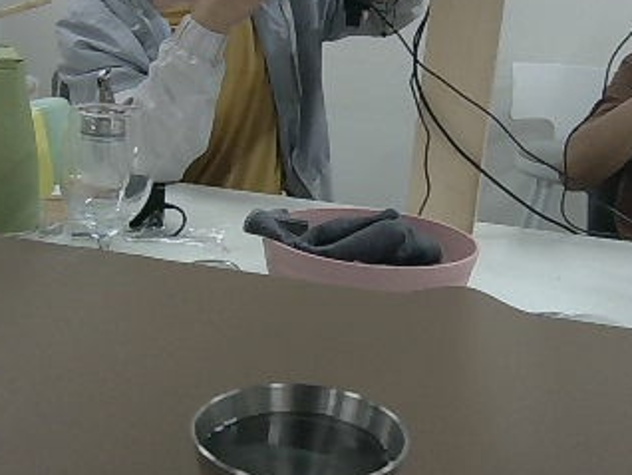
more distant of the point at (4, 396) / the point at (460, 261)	The point at (460, 261).
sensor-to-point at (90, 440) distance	42 centimetres.
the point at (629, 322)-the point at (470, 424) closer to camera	The point at (470, 424).
